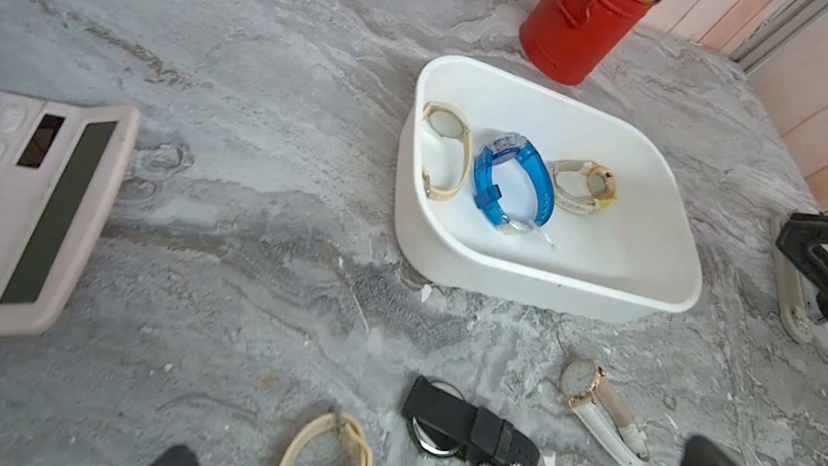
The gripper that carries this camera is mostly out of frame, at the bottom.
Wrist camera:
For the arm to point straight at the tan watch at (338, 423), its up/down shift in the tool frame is 14.8 cm down.
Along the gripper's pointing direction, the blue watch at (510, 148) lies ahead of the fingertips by 30.5 cm.
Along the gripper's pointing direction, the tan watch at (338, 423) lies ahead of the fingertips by 12.6 cm.
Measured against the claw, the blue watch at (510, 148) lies right.
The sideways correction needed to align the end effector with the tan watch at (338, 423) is 5.4 cm left.
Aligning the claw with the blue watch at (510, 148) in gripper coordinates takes 5.6 cm right and 7.8 cm down.
